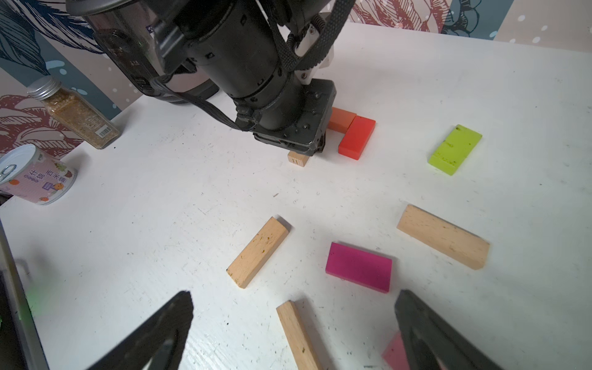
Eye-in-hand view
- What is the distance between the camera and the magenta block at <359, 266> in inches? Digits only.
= 8.1
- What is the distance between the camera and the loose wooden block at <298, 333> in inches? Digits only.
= 7.0
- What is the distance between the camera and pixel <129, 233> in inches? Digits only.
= 11.5
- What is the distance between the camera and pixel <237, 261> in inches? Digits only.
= 9.1
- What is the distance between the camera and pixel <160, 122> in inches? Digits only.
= 16.2
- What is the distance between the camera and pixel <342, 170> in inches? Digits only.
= 11.0
